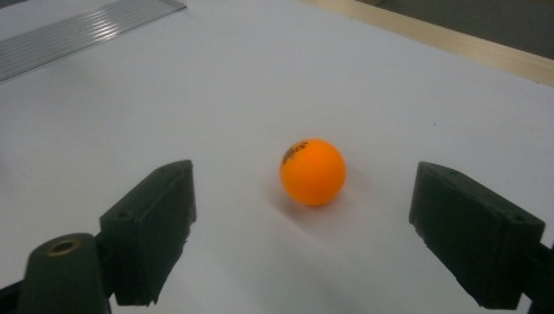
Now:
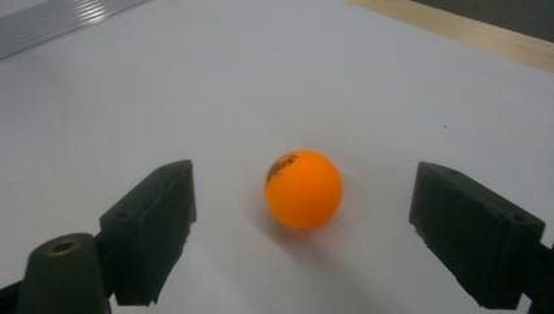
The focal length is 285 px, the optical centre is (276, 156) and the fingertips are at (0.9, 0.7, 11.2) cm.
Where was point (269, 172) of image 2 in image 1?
[285, 155]
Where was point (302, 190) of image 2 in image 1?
[313, 170]
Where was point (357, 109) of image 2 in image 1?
[358, 110]
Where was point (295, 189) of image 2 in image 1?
[307, 169]
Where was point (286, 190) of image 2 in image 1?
[299, 171]
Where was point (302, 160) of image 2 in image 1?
[313, 147]
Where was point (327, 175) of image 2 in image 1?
[333, 160]
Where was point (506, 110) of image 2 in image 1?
[497, 114]
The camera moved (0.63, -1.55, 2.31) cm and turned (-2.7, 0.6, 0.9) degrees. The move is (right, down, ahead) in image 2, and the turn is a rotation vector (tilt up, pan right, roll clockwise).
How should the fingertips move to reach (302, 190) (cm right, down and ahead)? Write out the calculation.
Same point in image 1: (313, 170)
Lens distortion: small
With the camera's turn undone = (313, 170) rotated by (2.7, -0.6, -0.9) degrees = (310, 156)
Parallax in y = 156 - 190 = -34 px
Pixels from centre = 156 - 156 = 0 px
Depth = (focal length * move down - pixels from centre * move ahead) / parallax = (285 * (-1.55) - 0 * 2.31) / (-34) = (-441.75 - 0) / (-34) = -441.75 / (-34) = 13.0 cm
Right of the camera = (x - centre x) * depth / focal length = (302 - 276) * 13.0 / 285 = 1.2 cm
Down from the camera = (y - centre y) * depth / focal length = (190 - 156) * 13.0 / 285 = 1.6 cm
From the fingertips = (right, down, depth) - fingertips = (1.2, 1.6, 13.0) - (0.9, 0.7, 11.2) = (0.3, 0.9, 1.8) cm
Is that point where the fingertips would close? maybe
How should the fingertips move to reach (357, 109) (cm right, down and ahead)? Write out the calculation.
Same point in image 1: (358, 110)
Lens distortion: small
With the camera's turn undone = (358, 110) rotated by (2.7, -0.6, -0.9) degrees = (355, 95)
Parallax in y = 95 - 109 = -14 px
Pixels from centre = 95 - 156 = -61 px
Depth = (focal length * move down - pixels from centre * move ahead) / parallax = (285 * (-1.55) - (-61) * 2.31) / (-14) = (-441.75 - (-140.91)) / (-14) = -300.84 / (-14) = 21.5 cm
Right of the camera = (x - centre x) * depth / focal length = (357 - 276) * 21.5 / 285 = 6.1 cm
Down from the camera = (y - centre y) * depth / focal length = (109 - 156) * 21.5 / 285 = -3.5 cm
From the fingertips = (right, down, depth) - fingertips = (6.1, -3.5, 21.5) - (0.9, 0.7, 11.2) = (5.2, -4.2, 10.3) cm
Is that point where the fingertips would close? no
